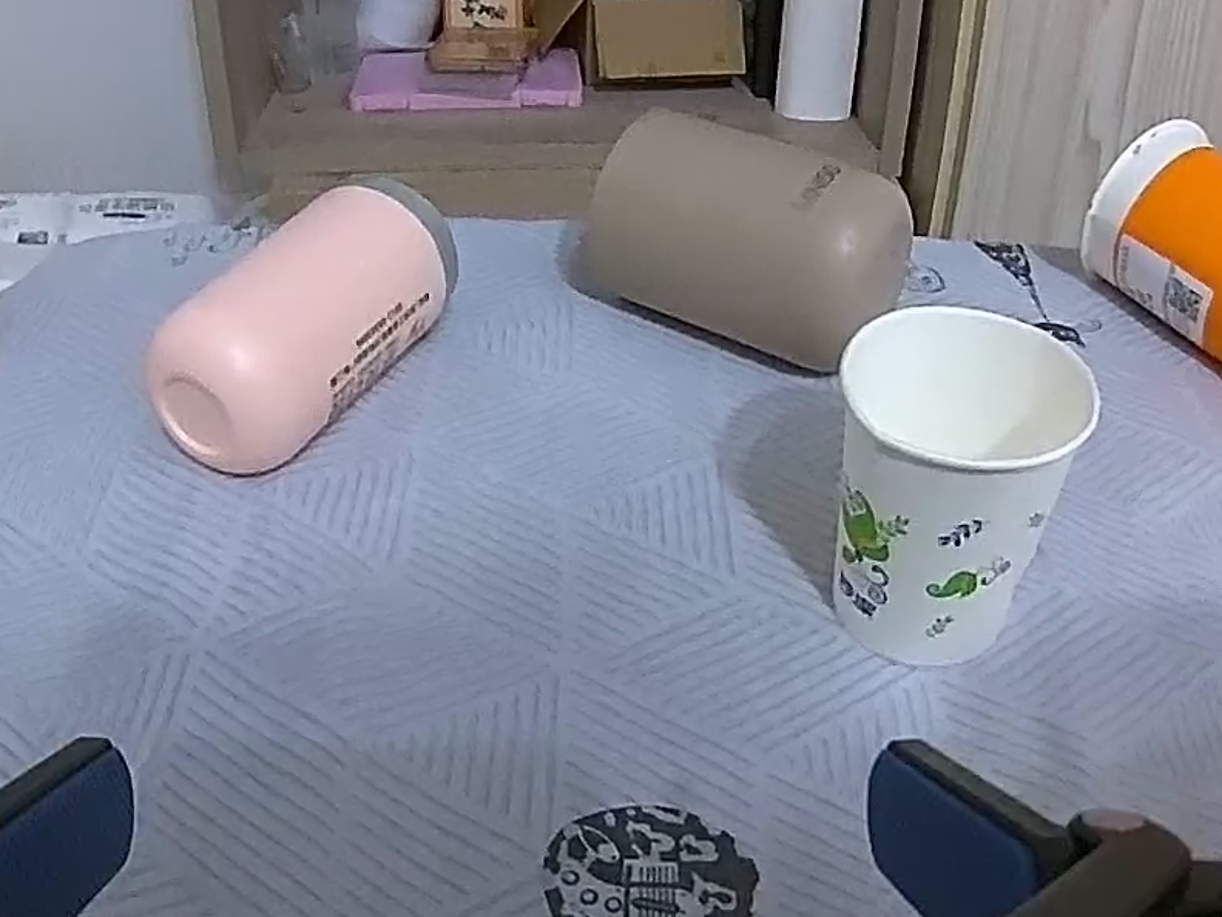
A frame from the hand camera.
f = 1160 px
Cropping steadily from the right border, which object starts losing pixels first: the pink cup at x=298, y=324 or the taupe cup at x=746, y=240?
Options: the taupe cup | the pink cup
the taupe cup
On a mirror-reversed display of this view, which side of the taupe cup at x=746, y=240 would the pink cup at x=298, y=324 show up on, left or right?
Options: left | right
right
